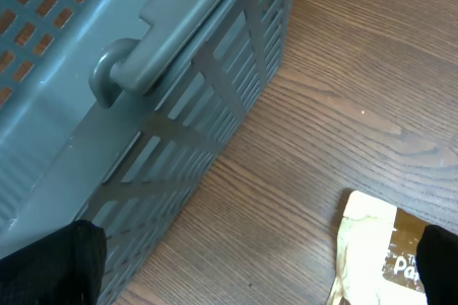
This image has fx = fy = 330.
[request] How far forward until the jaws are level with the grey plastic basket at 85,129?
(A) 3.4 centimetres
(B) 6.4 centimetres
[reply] A
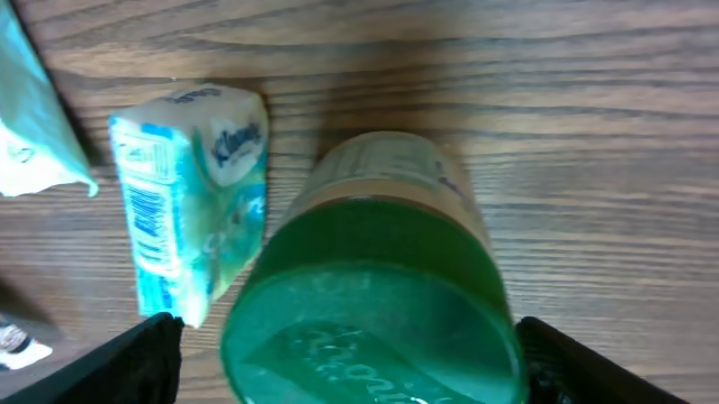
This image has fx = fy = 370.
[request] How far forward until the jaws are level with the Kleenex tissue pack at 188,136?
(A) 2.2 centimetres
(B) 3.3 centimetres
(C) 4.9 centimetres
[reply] A
